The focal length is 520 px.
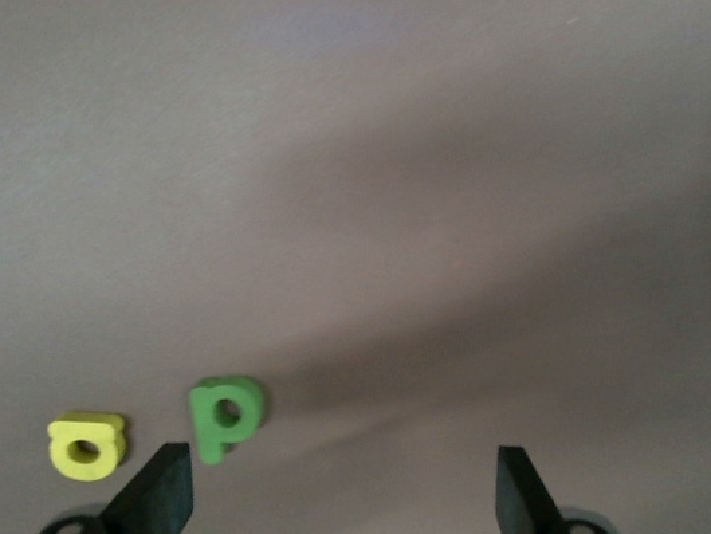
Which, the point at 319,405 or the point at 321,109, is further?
the point at 319,405

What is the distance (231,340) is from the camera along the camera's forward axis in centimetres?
19.4

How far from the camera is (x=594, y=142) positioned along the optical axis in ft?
0.57

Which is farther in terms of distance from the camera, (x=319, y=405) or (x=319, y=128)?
(x=319, y=405)

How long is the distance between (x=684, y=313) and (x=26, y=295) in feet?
0.80

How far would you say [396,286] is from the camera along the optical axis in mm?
188

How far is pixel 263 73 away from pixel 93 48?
5.5 centimetres

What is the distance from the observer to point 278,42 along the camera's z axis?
6.65 inches

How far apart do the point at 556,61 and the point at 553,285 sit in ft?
0.26

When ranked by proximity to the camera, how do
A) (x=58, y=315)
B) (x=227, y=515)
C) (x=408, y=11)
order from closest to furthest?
(x=408, y=11)
(x=58, y=315)
(x=227, y=515)

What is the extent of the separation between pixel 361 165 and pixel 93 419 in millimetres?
136

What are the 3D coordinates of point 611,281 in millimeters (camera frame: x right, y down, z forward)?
(94, 5, 186)

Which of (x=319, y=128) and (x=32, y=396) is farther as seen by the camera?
(x=32, y=396)

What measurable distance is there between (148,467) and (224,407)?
0.06m

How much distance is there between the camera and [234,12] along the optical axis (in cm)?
16.7

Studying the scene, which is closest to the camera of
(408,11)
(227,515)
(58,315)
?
(408,11)

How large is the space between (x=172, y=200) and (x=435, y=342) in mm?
106

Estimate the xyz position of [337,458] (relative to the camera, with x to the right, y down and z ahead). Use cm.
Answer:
(-0.7, 7.6, 20.5)

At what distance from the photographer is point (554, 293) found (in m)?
0.19

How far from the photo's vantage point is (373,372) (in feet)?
0.64

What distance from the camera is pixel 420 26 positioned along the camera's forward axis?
0.548 feet

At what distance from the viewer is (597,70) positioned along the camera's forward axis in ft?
0.56

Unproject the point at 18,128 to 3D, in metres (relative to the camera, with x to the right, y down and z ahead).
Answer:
(-0.112, -0.046, 0.177)
